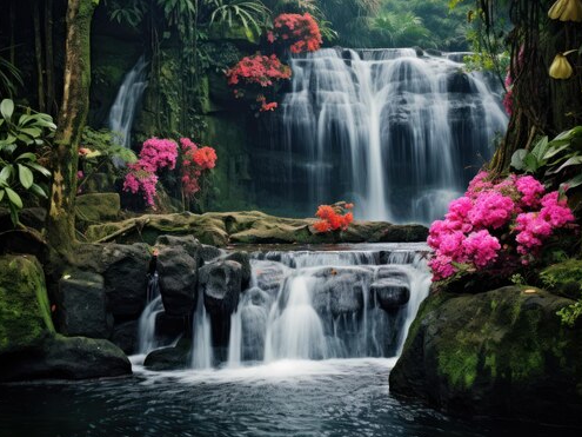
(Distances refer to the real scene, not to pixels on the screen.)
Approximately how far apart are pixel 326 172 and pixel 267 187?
1839 mm

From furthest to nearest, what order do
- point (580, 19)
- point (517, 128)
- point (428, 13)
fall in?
point (428, 13) > point (517, 128) > point (580, 19)

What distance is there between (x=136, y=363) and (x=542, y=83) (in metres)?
5.37

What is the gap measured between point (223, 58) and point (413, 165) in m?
5.99

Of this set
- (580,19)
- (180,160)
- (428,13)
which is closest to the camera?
(580,19)

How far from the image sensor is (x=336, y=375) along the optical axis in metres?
6.49

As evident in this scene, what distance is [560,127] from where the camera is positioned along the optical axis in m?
5.66

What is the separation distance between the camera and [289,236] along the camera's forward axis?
1250 centimetres

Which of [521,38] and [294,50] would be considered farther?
[294,50]

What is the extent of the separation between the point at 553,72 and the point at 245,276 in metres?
4.58

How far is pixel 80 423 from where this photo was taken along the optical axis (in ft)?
15.7

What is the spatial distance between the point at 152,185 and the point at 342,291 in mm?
7622

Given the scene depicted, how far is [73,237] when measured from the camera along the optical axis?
7600 millimetres

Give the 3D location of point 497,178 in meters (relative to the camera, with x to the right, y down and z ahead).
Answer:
(2.12, -0.41, 6.38)

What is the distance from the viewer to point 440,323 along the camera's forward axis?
5.11 metres

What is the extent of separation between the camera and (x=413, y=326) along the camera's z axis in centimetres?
559

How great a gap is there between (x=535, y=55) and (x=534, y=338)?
2.95 metres

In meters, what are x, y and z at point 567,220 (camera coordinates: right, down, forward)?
(2.20, 0.02, 4.97)

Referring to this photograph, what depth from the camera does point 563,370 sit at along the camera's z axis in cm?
433

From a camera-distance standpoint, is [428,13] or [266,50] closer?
[266,50]

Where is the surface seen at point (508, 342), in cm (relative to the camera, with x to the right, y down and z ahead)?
(160, 91, 458)

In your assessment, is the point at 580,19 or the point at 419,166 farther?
the point at 419,166

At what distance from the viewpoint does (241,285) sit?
25.9 ft
